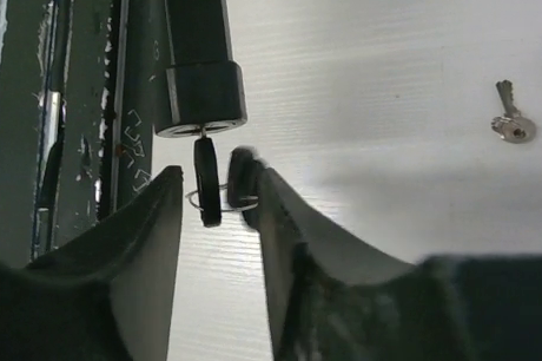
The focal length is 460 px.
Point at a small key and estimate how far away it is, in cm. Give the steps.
Location: (513, 128)
Edge pixels: (491, 124), (517, 109)
Apparent size = √((517 - 491)² + (124 - 109)²) = 30 px
Real size ≈ 1.6 cm
Depth = focal length × real size / apparent size = 460 × 1.6 / 30 = 24.5 cm
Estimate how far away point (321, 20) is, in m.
0.295
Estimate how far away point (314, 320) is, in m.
0.065
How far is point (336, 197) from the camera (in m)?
0.272
